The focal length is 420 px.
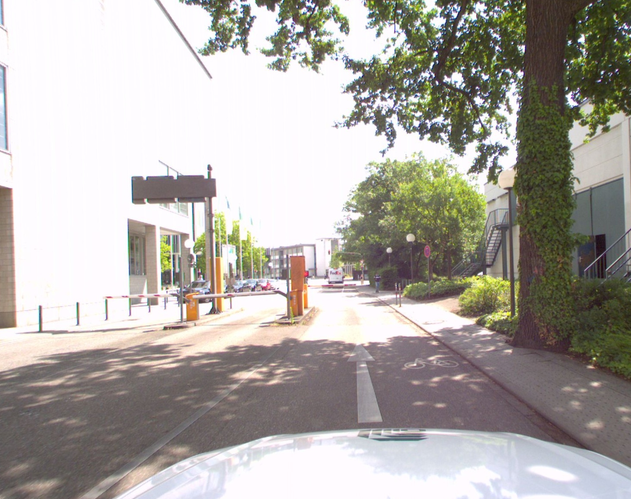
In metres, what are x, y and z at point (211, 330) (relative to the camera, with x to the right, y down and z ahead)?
(-2.74, 2.24, 12.06)

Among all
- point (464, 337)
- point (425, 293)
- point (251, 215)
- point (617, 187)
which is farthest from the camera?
point (251, 215)

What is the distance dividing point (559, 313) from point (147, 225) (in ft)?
82.6

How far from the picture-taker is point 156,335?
38.6 feet

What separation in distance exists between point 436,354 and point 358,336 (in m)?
2.90

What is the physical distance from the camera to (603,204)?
52.0ft

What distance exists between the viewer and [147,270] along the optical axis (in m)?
32.8

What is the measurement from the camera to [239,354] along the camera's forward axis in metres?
8.16

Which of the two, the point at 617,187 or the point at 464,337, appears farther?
the point at 617,187

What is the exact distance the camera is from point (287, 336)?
10.2 metres

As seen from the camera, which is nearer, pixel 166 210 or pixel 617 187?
pixel 617 187

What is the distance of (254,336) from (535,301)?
21.9ft

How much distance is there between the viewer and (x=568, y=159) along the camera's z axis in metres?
6.78

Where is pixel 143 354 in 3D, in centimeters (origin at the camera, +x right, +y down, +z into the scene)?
(-326, 205, 879)

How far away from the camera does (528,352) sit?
6.47m

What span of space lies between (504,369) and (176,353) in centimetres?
610

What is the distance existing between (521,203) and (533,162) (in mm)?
713

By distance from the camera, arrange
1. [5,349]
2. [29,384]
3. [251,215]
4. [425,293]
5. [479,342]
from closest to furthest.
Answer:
[29,384], [479,342], [5,349], [425,293], [251,215]

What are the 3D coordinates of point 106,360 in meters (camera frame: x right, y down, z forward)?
(-3.67, 2.00, 8.21)

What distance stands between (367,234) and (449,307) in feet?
108

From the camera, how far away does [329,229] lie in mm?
61193

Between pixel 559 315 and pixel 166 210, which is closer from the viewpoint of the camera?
pixel 559 315

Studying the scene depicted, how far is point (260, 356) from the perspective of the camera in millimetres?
7842
